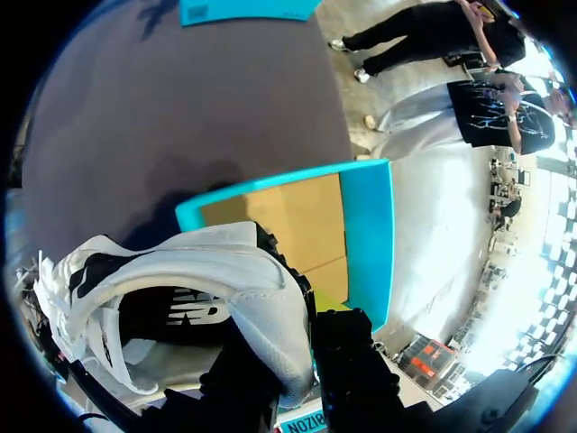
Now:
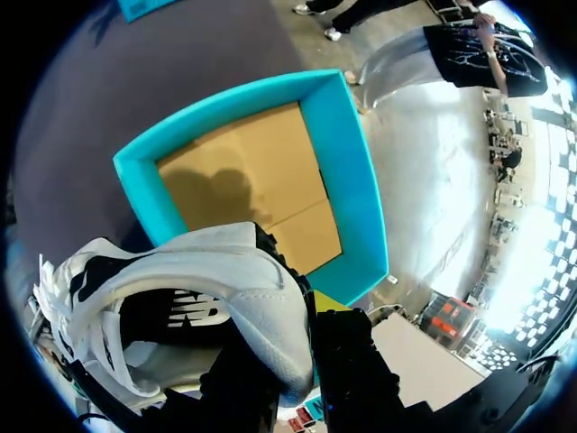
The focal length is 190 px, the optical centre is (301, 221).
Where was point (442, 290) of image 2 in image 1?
[425, 332]
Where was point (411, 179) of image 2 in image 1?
[410, 226]
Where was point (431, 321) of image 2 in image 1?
[410, 361]
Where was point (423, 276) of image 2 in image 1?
[408, 318]
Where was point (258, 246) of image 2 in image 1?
on the gripper
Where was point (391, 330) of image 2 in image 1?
hidden
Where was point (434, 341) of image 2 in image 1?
[411, 379]
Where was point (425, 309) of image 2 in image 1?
[405, 349]
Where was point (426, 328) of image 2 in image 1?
[405, 367]
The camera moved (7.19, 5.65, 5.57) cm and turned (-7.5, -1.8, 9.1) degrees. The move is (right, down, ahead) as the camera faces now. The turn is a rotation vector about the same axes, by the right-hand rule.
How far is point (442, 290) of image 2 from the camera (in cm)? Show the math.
In image 1: (425, 332)
Lens distortion: too large to triangulate
Depth by eye ≈ 326.8 cm
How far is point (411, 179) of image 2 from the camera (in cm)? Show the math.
In image 1: (410, 226)
Lens distortion: too large to triangulate
Depth by eye ≈ 172.0 cm
